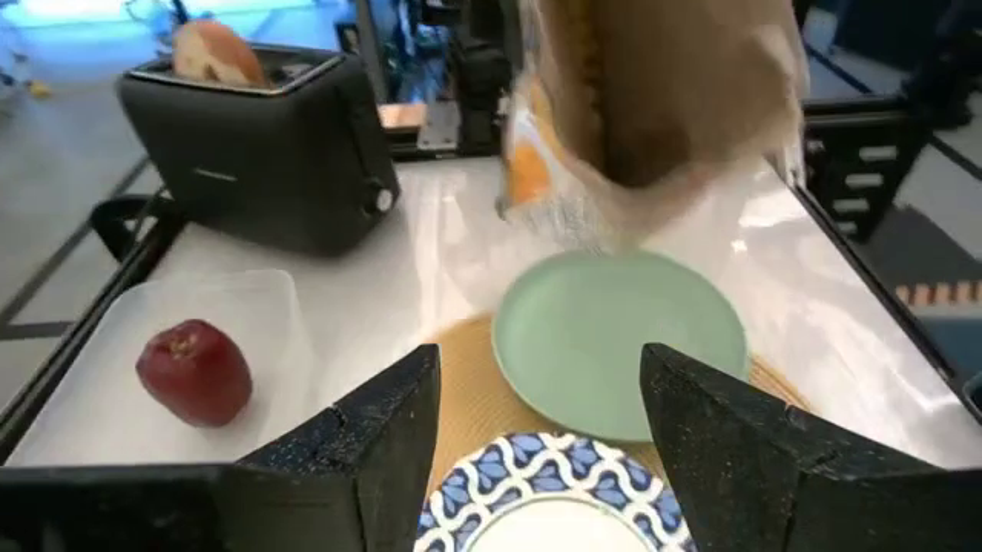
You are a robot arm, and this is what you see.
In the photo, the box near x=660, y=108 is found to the right of the gripper.
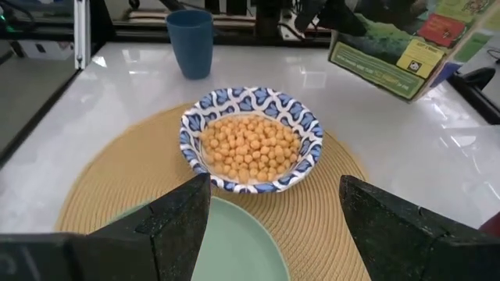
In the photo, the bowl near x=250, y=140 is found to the left of the gripper.
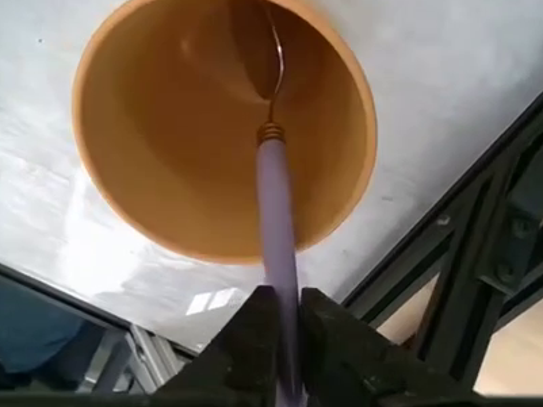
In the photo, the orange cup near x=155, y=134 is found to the left of the gripper.
